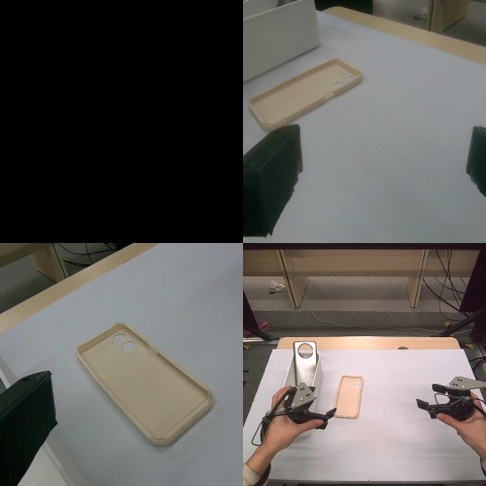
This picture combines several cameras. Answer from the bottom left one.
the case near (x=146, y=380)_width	3.2 inches
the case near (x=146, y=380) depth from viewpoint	9.9 inches
